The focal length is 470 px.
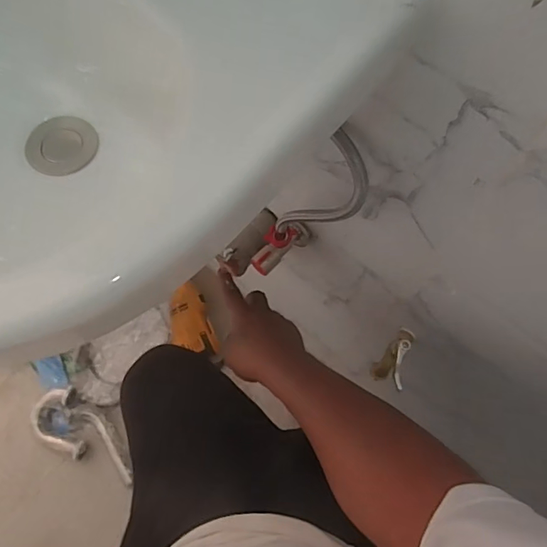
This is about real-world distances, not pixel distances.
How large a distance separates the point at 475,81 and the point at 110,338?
91.7cm

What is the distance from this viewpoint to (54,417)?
3.218 feet

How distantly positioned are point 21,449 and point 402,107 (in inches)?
39.19

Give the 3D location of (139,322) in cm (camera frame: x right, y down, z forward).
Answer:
(-29.8, 10.8, 104.9)

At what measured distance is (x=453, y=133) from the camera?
0.334 m

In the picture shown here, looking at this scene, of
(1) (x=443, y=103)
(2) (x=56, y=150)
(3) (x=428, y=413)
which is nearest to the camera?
(1) (x=443, y=103)

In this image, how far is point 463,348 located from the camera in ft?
1.928

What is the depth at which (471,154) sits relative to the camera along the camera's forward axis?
1.107 ft

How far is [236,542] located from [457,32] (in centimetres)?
42.6

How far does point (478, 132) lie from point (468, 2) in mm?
86

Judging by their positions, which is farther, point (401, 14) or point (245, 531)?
point (245, 531)

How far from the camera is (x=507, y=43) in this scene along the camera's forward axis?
0.264 meters

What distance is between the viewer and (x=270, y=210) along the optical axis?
2.076 ft

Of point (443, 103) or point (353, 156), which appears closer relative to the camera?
point (443, 103)

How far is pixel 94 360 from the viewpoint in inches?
40.15

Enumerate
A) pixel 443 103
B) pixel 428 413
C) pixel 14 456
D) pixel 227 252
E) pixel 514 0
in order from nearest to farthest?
1. pixel 514 0
2. pixel 443 103
3. pixel 227 252
4. pixel 428 413
5. pixel 14 456

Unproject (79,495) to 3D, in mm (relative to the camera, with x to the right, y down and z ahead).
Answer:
(-389, 445, 951)

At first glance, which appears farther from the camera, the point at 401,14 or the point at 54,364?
the point at 54,364

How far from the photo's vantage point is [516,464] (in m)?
0.680

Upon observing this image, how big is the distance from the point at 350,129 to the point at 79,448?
33.20 inches

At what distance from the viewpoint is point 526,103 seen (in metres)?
0.282

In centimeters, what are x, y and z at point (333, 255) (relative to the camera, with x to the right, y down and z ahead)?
(7.8, -2.4, 61.3)

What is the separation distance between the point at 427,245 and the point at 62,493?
2.904 feet
